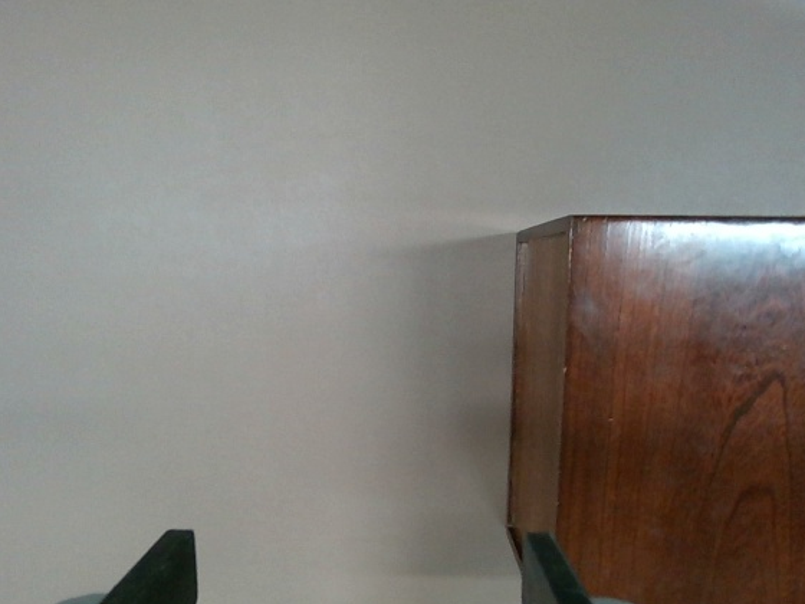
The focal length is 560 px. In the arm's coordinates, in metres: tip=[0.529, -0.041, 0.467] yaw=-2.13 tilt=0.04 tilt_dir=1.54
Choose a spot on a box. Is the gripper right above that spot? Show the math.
Box: pixel (684, 432)
Spot straight below the gripper: (400, 360)
Offset right in the image ≈ 0.220 m
Offset up in the image ≈ -0.032 m
Image right, in the arm's axes = (cos(yaw), sin(yaw)) = (cos(-2.13), sin(-2.13)) = (-0.531, -0.848)
Image up, in the arm's axes = (-sin(yaw), cos(yaw)) = (0.848, -0.531)
Move = offset right * image right + offset up * image up = 0.220 * (-0.531, -0.848) + (-0.032) * (0.848, -0.531) = (-0.144, -0.170) m
Goal = tip + move = (0.529, -0.041) + (-0.144, -0.170) = (0.385, -0.211) m
Distance to move = sqrt((-0.144)^2 + (-0.170)^2) = 0.223 m
Lined up (within 0.02 m)? 0.223 >= 0.02, so no
